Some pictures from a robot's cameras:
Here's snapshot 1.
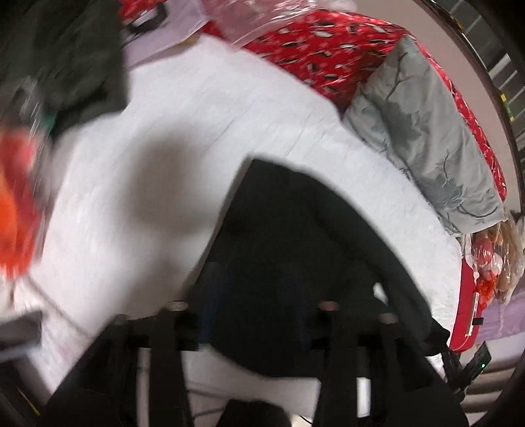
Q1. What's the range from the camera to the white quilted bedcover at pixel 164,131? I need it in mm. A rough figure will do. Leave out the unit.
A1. 234

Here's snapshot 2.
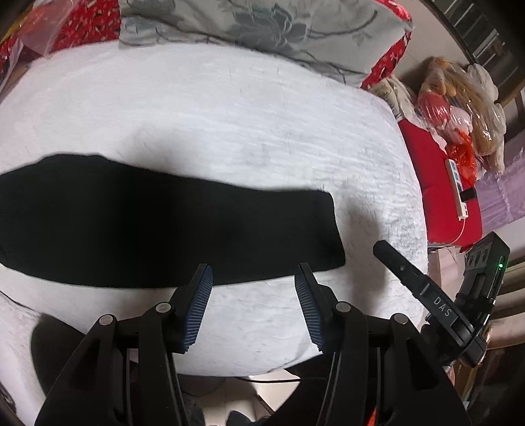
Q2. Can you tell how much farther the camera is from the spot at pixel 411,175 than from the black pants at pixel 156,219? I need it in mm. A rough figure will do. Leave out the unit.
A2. 187

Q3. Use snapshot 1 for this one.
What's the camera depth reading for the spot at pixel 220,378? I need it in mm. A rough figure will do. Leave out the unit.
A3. 162

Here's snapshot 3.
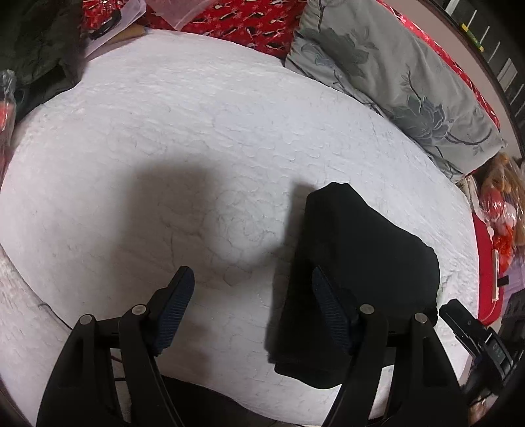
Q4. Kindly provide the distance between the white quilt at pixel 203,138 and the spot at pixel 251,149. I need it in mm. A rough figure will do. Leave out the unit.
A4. 53

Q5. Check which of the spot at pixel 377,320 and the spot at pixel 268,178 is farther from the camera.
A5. spot at pixel 268,178

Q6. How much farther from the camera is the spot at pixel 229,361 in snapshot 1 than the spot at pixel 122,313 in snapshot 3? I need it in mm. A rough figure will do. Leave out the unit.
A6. 49

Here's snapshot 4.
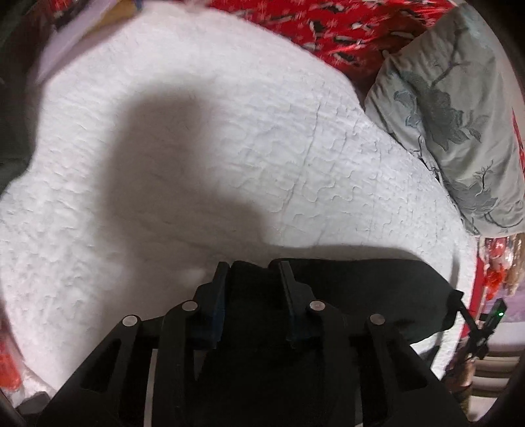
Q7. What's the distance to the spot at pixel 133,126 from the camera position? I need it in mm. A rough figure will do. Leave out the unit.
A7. 135

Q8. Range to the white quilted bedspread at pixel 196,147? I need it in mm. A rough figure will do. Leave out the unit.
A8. 147

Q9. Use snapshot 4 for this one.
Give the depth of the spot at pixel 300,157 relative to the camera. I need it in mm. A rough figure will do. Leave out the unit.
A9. 172

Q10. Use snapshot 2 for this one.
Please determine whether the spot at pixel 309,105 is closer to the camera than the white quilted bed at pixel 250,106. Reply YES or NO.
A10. NO.

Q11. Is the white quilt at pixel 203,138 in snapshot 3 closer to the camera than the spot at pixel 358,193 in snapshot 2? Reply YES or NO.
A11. YES.

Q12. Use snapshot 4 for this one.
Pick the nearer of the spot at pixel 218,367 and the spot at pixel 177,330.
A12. spot at pixel 177,330

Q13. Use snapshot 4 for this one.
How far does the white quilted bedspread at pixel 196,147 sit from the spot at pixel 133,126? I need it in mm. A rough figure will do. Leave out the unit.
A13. 60

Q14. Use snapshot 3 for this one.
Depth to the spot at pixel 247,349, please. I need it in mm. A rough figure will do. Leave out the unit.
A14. 137

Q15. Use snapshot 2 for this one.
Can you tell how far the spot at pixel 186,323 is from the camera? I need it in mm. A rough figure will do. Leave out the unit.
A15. 67

